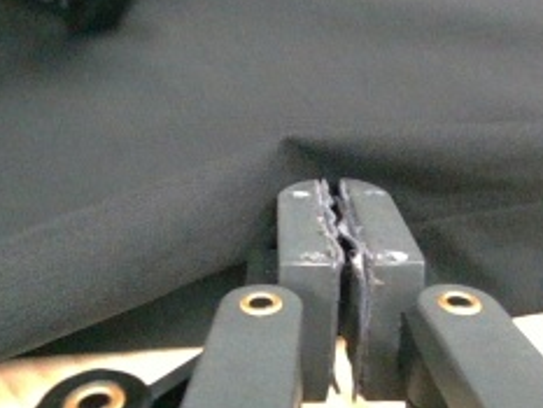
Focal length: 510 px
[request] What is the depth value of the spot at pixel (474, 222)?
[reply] 0.102 meters, roughly.
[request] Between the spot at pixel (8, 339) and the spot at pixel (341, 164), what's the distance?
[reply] Straight line: 0.073 meters.
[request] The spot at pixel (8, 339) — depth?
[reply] I'd say 0.093 meters.
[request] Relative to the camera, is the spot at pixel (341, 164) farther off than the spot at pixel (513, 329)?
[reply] yes
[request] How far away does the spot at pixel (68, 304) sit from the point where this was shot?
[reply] Maybe 0.094 meters.
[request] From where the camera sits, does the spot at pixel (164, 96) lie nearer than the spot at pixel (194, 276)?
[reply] no
